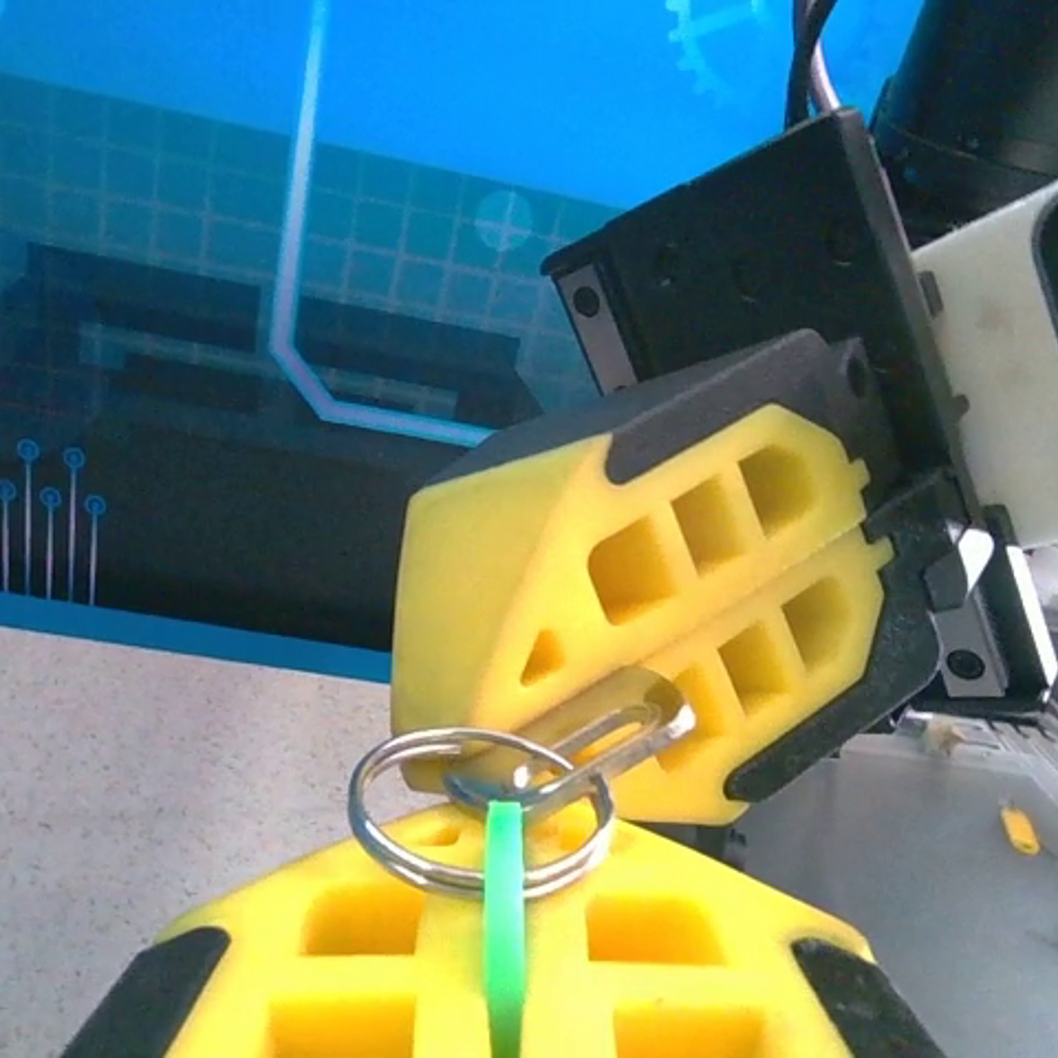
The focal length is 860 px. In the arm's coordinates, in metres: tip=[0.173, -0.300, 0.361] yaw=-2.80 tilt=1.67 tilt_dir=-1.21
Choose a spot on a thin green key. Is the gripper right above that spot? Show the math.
Thin green key: at (503, 946)
Where the gripper would land: (505, 842)
Error right in the image ≈ -0.003 m
Error up in the image ≈ -0.027 m
Image right, in the arm's axes = (cos(yaw), sin(yaw)) = (cos(-2.80), sin(-2.80)) = (-0.942, -0.335)
Image up, in the arm's axes = (-sin(yaw), cos(yaw)) = (0.335, -0.942)
Move = error right × image right + error up × image up = -0.003 × (-0.942, -0.335) + (-0.027) × (0.335, -0.942) = (-0.006, 0.026) m
Goal = tip + move = (0.173, -0.300) + (-0.006, 0.026) = (0.167, -0.274) m
Distance to move = √((-0.006)² + 0.026²) = 0.027 m
Lined up (within 0.02 m)? 0.027 ≥ 0.02, so no
